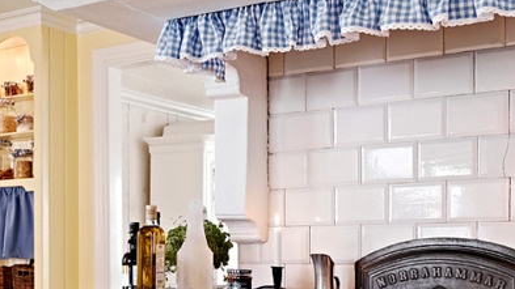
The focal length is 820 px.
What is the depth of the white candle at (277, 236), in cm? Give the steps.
Endpoints: (277, 213), (277, 266)
Actual span ≈ 17.6 cm
Span in pixels = 266 − 213 = 53 px
Depth = focal length × actual span ÷ span in pixels = 820 × 17.6 ÷ 53 = 272.3 cm
